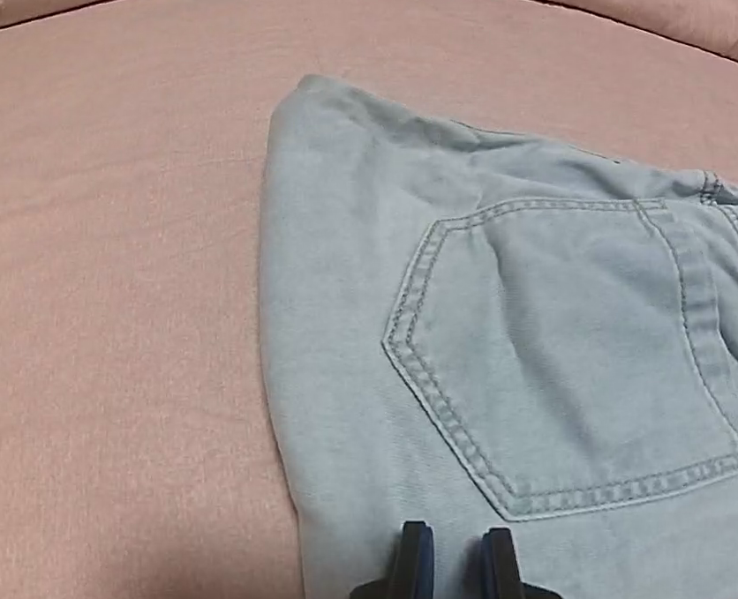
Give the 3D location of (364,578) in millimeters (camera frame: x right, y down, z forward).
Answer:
(-2, 56, 100)

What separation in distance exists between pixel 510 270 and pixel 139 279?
11.6cm

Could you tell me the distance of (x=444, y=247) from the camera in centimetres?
15.5

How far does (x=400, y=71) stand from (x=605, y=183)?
0.162 m

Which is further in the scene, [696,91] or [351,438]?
[696,91]

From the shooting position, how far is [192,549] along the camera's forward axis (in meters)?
0.112

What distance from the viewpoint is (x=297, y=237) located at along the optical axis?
0.154 m

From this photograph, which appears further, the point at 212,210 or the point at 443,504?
the point at 212,210

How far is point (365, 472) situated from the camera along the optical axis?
11.6 centimetres

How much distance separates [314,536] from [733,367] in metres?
0.132

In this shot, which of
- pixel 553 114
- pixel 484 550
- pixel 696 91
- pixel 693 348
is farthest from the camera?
pixel 696 91

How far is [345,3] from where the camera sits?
15.34 inches

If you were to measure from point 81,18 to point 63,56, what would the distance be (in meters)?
0.093

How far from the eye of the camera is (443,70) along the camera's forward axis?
30.9 cm

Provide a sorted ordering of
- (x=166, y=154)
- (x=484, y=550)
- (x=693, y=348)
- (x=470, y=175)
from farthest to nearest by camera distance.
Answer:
1. (x=166, y=154)
2. (x=470, y=175)
3. (x=693, y=348)
4. (x=484, y=550)

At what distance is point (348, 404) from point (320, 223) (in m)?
0.056

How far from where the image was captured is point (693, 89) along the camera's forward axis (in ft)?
1.276

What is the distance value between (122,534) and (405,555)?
2.76 inches

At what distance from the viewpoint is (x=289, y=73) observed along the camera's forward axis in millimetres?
285

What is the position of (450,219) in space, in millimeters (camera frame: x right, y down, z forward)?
(24, -25, 163)

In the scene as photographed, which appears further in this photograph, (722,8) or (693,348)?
(722,8)

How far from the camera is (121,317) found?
157mm

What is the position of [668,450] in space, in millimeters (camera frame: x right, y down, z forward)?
(78, 37, 122)
